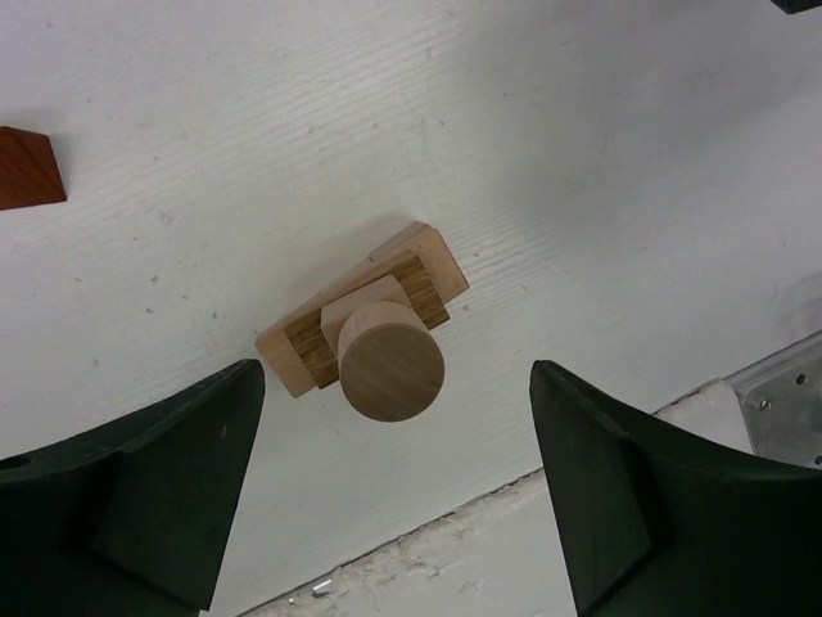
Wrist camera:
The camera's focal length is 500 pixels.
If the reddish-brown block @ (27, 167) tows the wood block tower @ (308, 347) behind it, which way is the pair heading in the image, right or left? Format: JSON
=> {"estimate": "left"}
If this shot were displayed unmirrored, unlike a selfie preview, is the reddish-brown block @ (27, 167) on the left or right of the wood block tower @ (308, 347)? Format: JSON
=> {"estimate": "left"}
